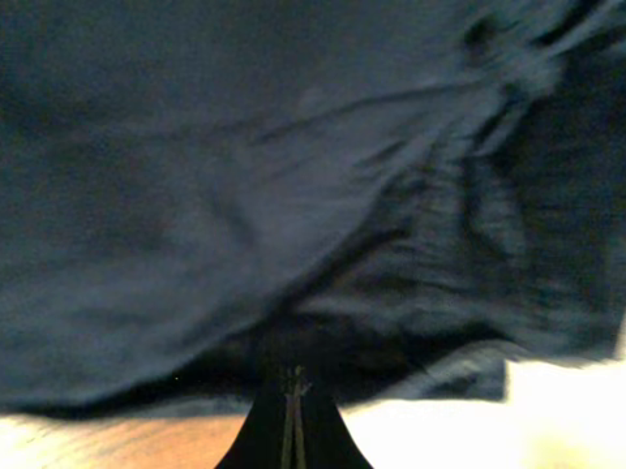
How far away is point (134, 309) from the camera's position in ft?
0.640

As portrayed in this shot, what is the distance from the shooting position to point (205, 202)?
0.643 feet

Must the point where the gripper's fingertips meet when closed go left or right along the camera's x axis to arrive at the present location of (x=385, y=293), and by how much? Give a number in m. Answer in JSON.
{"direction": "right", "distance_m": 0.043}

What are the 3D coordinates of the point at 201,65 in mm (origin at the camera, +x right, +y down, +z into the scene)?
(-48, -73, 181)

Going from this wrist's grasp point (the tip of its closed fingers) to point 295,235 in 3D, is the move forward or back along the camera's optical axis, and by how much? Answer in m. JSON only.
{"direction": "forward", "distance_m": 0.113}

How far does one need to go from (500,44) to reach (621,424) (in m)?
0.261

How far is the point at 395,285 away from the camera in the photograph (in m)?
0.229

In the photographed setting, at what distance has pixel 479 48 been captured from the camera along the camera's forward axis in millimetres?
213

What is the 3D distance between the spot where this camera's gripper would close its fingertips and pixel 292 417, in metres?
0.026

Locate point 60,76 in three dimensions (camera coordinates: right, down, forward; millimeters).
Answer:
(-103, -65, 168)

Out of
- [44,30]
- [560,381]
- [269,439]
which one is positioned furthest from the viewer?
[560,381]

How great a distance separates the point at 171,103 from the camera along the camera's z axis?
183 millimetres

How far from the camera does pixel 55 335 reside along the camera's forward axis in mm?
187

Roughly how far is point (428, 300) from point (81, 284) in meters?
0.175

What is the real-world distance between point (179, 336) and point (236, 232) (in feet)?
0.188

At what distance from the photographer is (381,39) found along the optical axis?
0.200 metres

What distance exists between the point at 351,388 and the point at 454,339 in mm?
66

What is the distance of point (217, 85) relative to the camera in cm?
18.6

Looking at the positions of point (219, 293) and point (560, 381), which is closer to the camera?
point (219, 293)

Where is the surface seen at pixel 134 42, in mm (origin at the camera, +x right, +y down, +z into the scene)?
(-73, -79, 171)

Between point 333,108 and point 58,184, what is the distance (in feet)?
0.419

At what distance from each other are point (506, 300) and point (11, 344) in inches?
10.14

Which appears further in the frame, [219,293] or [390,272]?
[390,272]

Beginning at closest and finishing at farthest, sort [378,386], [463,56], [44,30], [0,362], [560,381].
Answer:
1. [44,30]
2. [0,362]
3. [463,56]
4. [378,386]
5. [560,381]

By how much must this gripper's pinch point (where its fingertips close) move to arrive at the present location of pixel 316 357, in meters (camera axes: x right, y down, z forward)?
(0.006, 0.032, 0.130)

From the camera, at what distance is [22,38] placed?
0.160 m
